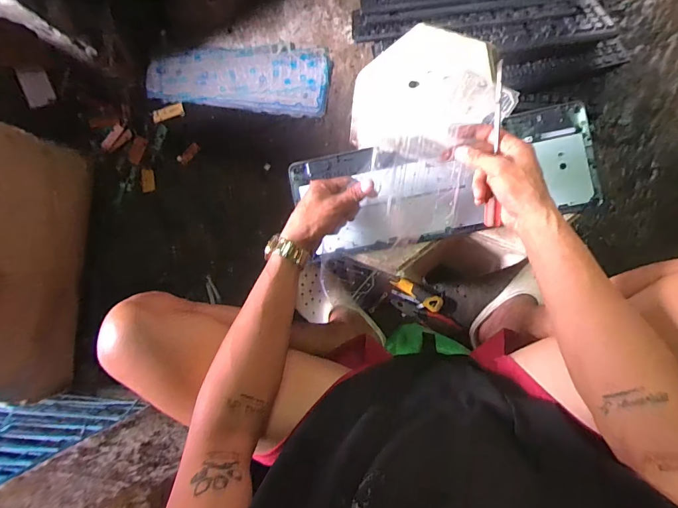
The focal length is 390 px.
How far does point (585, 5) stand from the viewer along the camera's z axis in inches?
29.35

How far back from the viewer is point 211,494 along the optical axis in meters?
0.336

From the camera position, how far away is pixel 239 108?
86.3 centimetres

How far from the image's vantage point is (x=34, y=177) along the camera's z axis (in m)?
0.688

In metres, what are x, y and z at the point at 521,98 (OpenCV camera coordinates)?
(0.369, -0.314, 0.783)

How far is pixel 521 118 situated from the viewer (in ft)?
1.892

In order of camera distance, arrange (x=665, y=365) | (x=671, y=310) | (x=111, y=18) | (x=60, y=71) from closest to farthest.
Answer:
1. (x=665, y=365)
2. (x=671, y=310)
3. (x=111, y=18)
4. (x=60, y=71)

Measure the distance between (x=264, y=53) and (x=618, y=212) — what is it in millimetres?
815

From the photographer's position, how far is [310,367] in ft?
1.954

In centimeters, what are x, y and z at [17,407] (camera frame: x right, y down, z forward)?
(-63.6, 30.4, 76.8)

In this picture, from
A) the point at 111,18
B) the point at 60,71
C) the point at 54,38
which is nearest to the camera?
the point at 54,38

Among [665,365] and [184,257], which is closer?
[665,365]

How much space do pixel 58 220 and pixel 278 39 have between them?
1.937ft

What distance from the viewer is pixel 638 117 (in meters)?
0.773

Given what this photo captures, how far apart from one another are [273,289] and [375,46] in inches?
23.03

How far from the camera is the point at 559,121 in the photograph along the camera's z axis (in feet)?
1.857

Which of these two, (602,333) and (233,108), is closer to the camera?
(602,333)

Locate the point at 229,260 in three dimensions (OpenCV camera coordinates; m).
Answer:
(-0.245, 0.014, 0.873)

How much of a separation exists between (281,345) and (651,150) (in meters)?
0.811

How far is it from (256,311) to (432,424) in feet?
0.803

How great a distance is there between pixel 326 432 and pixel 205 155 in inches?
26.69

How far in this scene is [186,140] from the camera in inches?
34.45

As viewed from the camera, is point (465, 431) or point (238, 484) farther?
point (465, 431)
